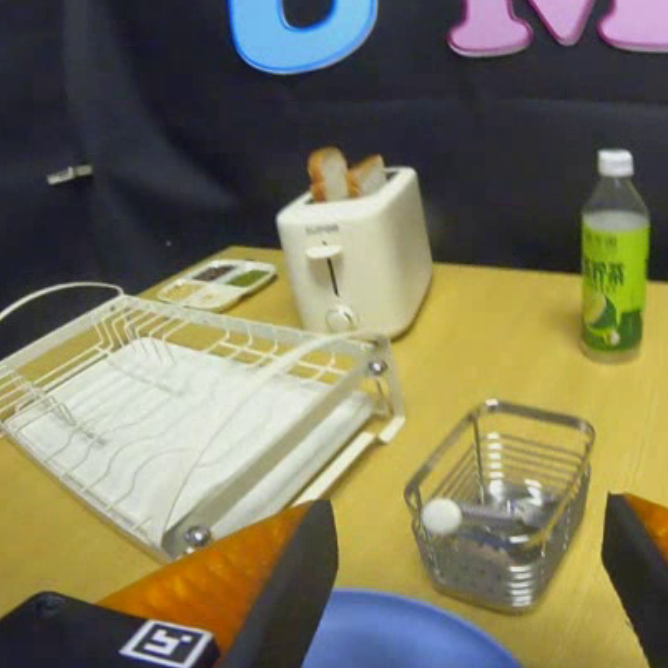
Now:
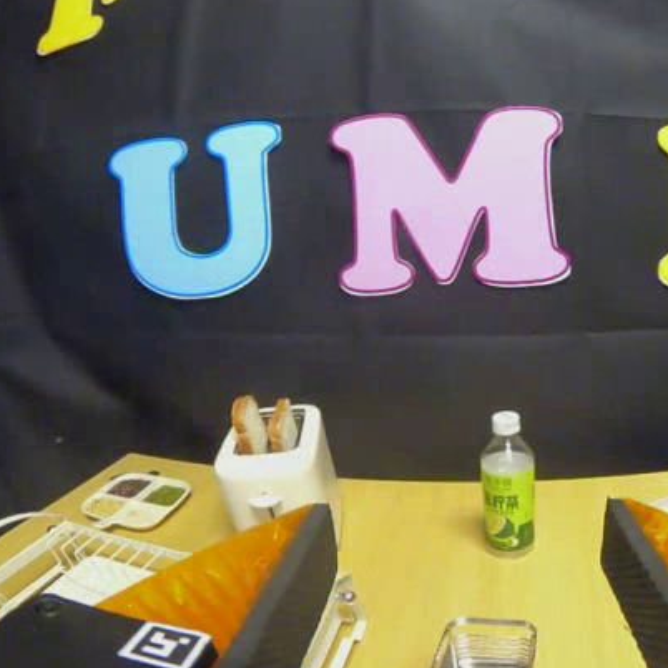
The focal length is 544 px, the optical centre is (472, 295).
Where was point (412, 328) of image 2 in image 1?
[531, 93]
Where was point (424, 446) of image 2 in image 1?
[539, 238]
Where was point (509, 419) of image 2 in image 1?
[619, 157]
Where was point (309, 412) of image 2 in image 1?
[403, 173]
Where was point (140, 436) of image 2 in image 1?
[246, 229]
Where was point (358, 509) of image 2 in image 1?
[445, 296]
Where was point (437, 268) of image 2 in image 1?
[558, 27]
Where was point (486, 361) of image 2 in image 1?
[613, 134]
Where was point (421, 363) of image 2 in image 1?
[541, 138]
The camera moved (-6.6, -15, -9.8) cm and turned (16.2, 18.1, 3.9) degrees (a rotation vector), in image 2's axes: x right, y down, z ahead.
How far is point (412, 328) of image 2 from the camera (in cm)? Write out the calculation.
In image 1: (531, 93)
Lens distortion: too large to triangulate
Estimated depth ≈ 80.8 cm
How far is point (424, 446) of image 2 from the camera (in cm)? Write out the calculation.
In image 1: (539, 238)
Lens distortion: too large to triangulate
Estimated depth ≈ 83.4 cm
